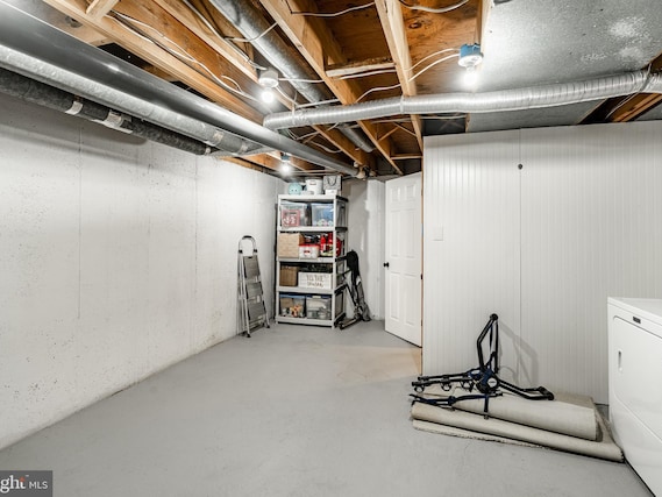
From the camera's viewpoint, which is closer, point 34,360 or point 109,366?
point 34,360

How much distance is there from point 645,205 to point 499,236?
1079 mm

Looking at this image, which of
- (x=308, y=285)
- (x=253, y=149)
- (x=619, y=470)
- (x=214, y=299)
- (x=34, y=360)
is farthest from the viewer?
(x=308, y=285)

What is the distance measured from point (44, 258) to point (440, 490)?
2.88 meters

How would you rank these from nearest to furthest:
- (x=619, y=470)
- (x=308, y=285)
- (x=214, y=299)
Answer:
(x=619, y=470)
(x=214, y=299)
(x=308, y=285)

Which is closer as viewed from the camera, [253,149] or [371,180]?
[253,149]

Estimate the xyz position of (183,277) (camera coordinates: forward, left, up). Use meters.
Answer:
(3.65, 1.58, -0.31)

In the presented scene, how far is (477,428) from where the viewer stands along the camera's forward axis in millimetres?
2224

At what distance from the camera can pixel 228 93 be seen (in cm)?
246

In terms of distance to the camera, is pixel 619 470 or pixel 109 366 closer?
pixel 619 470

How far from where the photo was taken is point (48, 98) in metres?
2.03

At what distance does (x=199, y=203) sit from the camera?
3.85 m

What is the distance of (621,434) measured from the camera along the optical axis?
6.43ft

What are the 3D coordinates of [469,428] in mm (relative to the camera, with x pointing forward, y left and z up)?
(2249, -952, -1236)

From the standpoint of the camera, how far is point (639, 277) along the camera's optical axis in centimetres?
255

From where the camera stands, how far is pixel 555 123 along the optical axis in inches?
105

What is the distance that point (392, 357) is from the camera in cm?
370

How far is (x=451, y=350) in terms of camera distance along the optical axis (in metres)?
3.01

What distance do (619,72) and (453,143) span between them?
130 centimetres

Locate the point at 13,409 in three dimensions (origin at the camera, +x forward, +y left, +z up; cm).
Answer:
(222, 202, -102)

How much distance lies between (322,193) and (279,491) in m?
3.92

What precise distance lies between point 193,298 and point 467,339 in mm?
2894

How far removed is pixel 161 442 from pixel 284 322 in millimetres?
2950
